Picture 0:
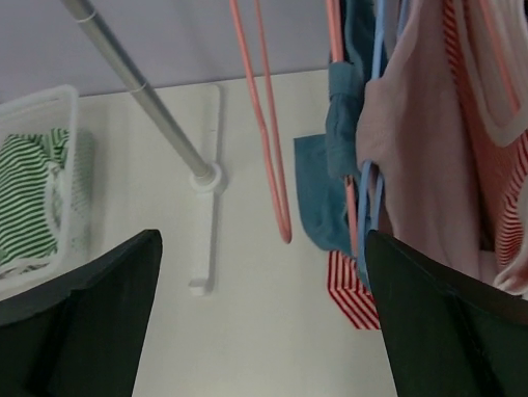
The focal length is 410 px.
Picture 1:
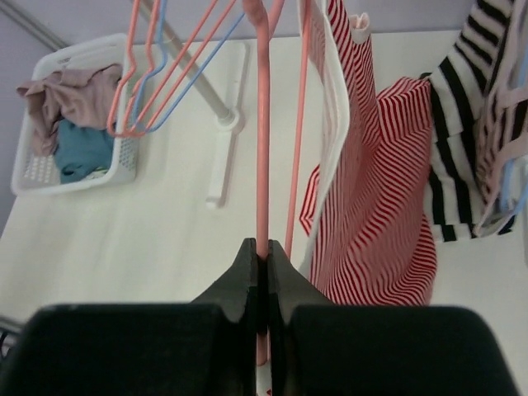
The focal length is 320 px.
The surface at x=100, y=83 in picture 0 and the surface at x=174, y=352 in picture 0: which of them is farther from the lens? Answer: surface at x=100, y=83 in picture 0
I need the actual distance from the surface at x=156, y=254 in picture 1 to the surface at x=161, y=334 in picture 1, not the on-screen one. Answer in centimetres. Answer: 65
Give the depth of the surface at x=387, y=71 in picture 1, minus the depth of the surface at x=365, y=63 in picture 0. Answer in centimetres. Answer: 37
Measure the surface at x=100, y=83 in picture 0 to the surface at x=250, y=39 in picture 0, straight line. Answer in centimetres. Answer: 33
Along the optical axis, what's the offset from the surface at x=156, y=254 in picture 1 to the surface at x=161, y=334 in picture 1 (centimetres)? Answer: -61
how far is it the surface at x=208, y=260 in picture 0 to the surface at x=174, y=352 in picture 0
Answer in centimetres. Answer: 13
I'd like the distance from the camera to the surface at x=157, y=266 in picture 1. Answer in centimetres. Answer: 63
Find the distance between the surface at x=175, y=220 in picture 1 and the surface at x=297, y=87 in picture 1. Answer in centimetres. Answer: 36
